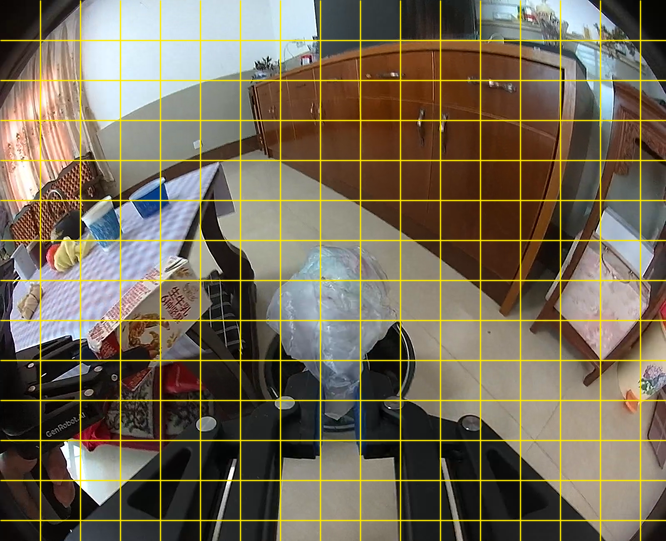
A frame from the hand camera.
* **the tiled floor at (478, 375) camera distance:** 0.574 m
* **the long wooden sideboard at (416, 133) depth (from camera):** 0.698 m
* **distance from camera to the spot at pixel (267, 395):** 0.581 m
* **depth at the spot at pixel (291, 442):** 0.064 m
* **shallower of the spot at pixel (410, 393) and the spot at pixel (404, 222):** the spot at pixel (410, 393)
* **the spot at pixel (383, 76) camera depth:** 0.654 m
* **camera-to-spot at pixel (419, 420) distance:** 0.068 m
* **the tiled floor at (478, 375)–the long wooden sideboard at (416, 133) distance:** 0.753 m
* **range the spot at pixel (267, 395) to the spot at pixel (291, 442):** 0.585 m
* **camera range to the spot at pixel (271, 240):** 1.099 m
